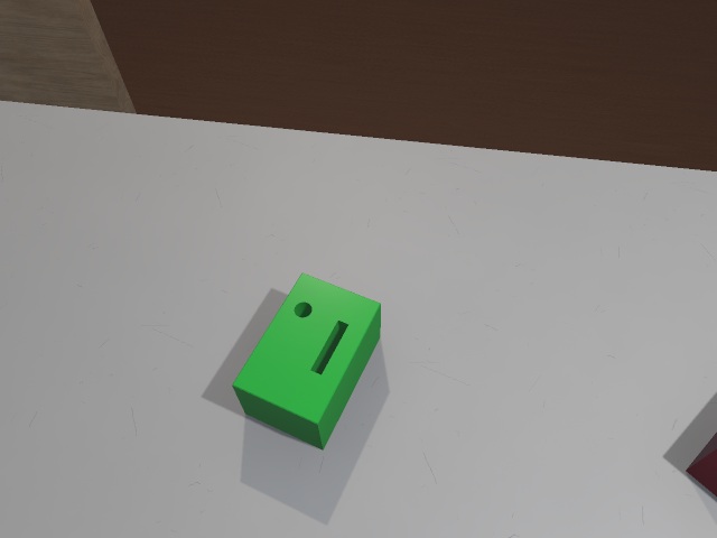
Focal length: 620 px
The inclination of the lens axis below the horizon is 56 degrees.
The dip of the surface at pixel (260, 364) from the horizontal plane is 0 degrees.
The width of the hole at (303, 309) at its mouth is 1 centimeter.
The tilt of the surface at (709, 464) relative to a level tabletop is 90 degrees.
